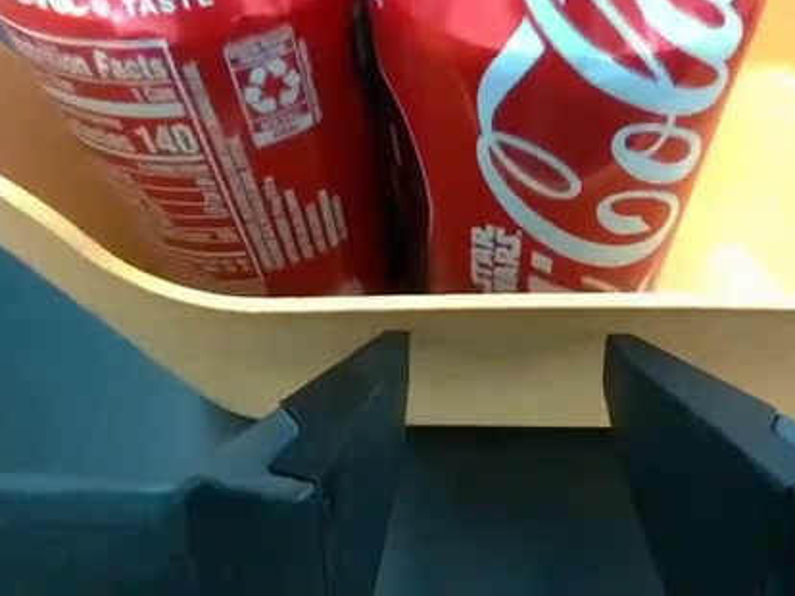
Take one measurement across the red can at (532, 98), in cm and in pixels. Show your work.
Physical size: about 5.3 cm
Endpoints: (392, 98), (724, 98)
Size in pixels = 724 - 392 = 332 px
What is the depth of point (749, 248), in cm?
20.4
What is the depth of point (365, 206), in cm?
13.7
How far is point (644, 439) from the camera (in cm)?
8.8
